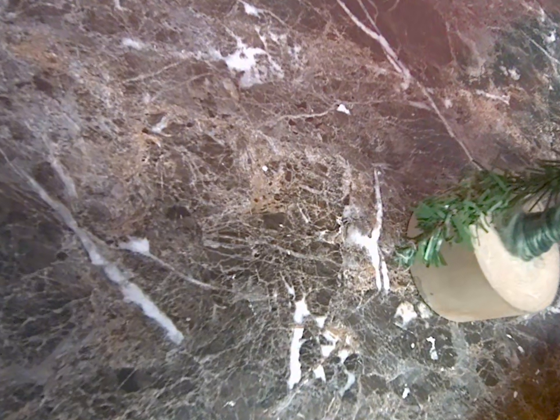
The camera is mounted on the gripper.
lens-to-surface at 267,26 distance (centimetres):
23.8
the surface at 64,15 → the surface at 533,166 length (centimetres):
33.1
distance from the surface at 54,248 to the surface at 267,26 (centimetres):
15.9
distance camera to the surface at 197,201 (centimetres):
18.8
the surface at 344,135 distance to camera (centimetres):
23.6
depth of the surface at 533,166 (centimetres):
30.7
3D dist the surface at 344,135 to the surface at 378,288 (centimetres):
8.8
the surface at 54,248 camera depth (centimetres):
16.1
